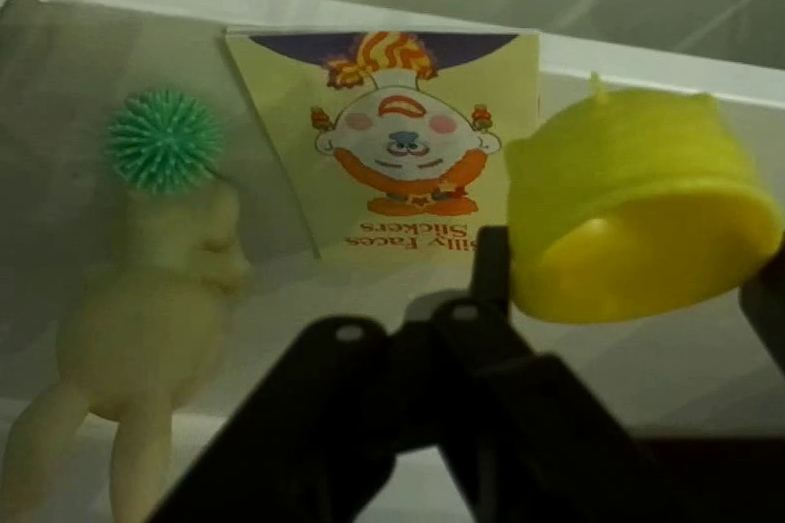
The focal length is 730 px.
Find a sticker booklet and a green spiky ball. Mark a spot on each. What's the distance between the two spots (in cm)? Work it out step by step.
Sticker booklet: at (390, 106), depth ≈ 26.4 cm
Green spiky ball: at (163, 129), depth ≈ 24.5 cm
Offset across the image ≈ 7.4 cm
Depth offset = 26.4 - 24.5 = 1.9 cm
Straight-line distance = sqrt(offset across the image^2 + depth offset^2) = sqrt(7.4^2 + 1.9^2) = 7.6 cm
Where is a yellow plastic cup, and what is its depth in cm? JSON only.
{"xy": [643, 211], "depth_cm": 13.6}
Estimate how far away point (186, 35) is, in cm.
23.9
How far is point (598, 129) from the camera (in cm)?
14.2
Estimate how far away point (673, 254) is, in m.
0.15
